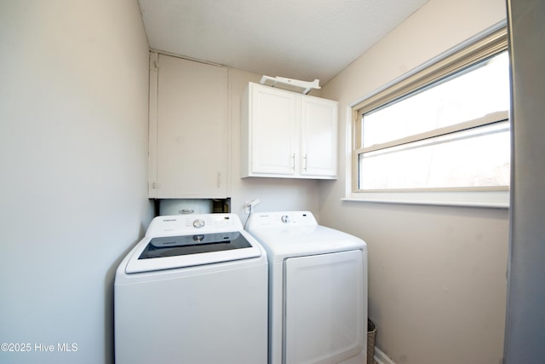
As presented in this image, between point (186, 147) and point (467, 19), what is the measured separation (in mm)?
2192

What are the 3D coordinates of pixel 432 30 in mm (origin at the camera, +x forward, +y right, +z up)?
(1214, 1059, 1005)

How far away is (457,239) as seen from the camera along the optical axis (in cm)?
108

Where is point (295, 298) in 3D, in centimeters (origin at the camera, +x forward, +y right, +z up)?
(112, 14, -72)

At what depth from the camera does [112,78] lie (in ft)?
2.90

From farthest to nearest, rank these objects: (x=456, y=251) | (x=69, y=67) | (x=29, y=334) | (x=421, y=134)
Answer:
(x=421, y=134) > (x=456, y=251) > (x=69, y=67) > (x=29, y=334)

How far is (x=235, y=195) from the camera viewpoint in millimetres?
1954

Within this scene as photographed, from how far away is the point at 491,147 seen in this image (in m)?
1.04

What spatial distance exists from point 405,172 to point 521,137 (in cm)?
122

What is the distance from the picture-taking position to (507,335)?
387 mm

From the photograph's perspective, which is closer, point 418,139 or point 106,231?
point 106,231

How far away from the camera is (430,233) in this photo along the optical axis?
1.21m

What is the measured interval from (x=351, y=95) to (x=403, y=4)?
0.69 metres

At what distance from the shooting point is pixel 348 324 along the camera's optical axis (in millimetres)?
1254

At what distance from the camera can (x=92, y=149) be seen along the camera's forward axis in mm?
720

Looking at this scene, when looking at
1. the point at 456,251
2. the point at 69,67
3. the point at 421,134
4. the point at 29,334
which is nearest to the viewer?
the point at 29,334

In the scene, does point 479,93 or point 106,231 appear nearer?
point 106,231

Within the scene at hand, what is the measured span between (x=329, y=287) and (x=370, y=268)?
66 cm

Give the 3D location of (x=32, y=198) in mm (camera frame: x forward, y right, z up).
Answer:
(472, -619, -42)

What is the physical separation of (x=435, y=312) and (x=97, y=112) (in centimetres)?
214

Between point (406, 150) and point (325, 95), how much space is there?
1191 mm

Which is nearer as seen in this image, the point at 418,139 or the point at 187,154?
the point at 418,139

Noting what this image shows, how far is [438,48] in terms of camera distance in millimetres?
1186
